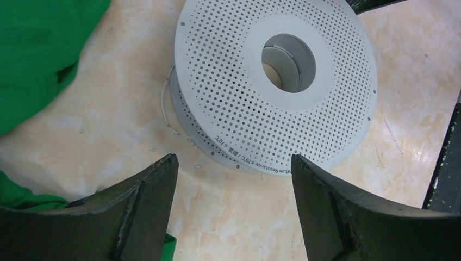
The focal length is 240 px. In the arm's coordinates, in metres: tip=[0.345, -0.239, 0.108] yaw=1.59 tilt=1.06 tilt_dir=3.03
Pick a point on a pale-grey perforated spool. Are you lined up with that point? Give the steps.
Pale-grey perforated spool: at (265, 122)
Where the gripper would land if lowered straight down: (213, 165)
Offset right in the picture ≈ 0.032 m
Offset up in the picture ≈ 0.032 m
Picture right, in the arm's axes = (cos(yaw), sin(yaw)) = (cos(1.59), sin(1.59)) = (-0.019, 1.000)
Picture up, in the arm's axes = (-sin(yaw), cos(yaw)) = (-1.000, -0.019)
Move = offset right · picture right + offset up · picture up = 0.032 · (-0.019, 1.000) + 0.032 · (-1.000, -0.019) = (-0.033, 0.031) m
Goal = tip + move = (0.345, -0.239) + (-0.033, 0.031) = (0.312, -0.208) m
Distance to move = √((-0.033)² + 0.031²) = 0.045 m
Lined up (within 0.02 m)? 0.045 ≥ 0.02, so no
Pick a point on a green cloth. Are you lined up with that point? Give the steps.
Green cloth: at (47, 26)
Where the gripper would land if lowered straight down: (213, 165)
Offset right in the picture ≈ -0.140 m
Offset up in the picture ≈ 0.105 m
Picture right, in the arm's axes = (cos(yaw), sin(yaw)) = (cos(1.59), sin(1.59)) = (-0.019, 1.000)
Picture up, in the arm's axes = (-sin(yaw), cos(yaw)) = (-1.000, -0.019)
Move = offset right · picture right + offset up · picture up = -0.140 · (-0.019, 1.000) + 0.105 · (-1.000, -0.019) = (-0.102, -0.142) m
Goal = tip + move = (0.345, -0.239) + (-0.102, -0.142) = (0.243, -0.381) m
Distance to move = √((-0.102)² + (-0.142)²) = 0.175 m
Lined up (within 0.02 m)? 0.175 ≥ 0.02, so no
